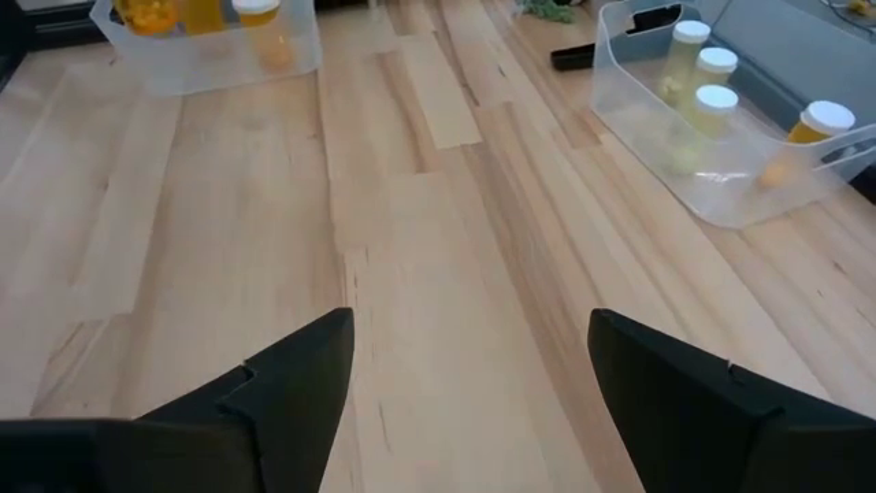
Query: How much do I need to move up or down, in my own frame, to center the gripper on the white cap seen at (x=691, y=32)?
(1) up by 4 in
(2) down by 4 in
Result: (1) up by 4 in
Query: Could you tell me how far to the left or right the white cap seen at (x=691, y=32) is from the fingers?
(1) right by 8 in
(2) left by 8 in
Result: (1) right by 8 in
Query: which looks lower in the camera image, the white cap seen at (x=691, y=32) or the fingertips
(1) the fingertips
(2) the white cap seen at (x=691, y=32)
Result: (1) the fingertips
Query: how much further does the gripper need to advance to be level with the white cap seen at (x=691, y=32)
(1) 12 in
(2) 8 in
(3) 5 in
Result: (1) 12 in
